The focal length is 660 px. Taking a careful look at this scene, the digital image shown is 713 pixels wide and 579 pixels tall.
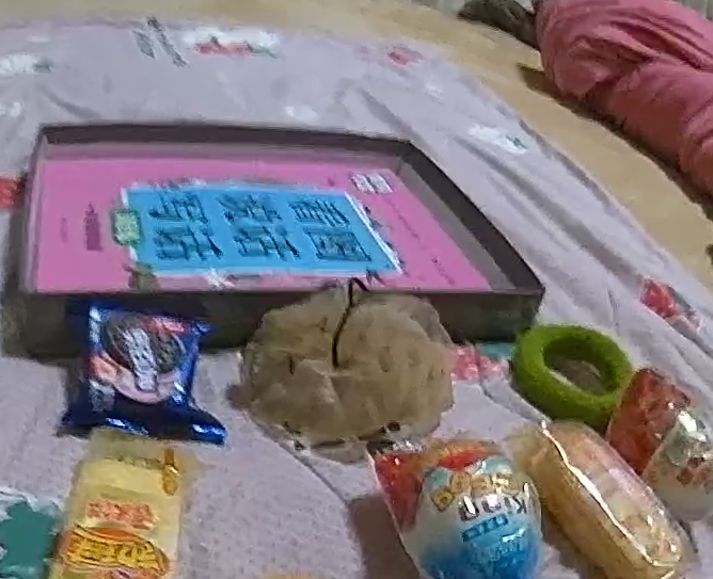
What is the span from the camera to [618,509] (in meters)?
0.251

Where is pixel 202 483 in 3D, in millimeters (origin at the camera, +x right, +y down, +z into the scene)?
(-60, 77, 250)

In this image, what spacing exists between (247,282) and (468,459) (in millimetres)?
196

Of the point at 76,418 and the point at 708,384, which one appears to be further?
the point at 708,384

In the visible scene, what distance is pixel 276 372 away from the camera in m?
0.295

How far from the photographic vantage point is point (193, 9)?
1099 mm

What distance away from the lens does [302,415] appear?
0.286 meters

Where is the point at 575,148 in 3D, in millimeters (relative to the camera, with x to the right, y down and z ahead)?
(298, -190, 832)

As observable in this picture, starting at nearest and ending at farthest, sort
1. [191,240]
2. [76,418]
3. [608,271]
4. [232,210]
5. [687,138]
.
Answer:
[76,418]
[191,240]
[232,210]
[608,271]
[687,138]

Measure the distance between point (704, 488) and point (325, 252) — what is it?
271 millimetres

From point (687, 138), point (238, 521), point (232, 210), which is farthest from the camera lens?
point (687, 138)

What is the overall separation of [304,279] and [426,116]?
15.05 inches

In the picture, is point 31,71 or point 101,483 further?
point 31,71

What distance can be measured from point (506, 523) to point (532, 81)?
43.33 inches

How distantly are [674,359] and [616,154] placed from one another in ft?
1.789

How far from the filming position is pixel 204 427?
10.93 inches

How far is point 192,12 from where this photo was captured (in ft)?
3.543

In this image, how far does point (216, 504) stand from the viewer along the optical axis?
0.241m

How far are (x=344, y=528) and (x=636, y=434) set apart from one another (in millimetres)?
157

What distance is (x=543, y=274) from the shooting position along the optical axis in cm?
48.8

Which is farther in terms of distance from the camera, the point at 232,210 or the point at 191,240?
the point at 232,210

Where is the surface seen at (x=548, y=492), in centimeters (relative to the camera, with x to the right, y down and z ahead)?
(8.6, 8.2, 26.9)

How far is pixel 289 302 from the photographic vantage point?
337 millimetres
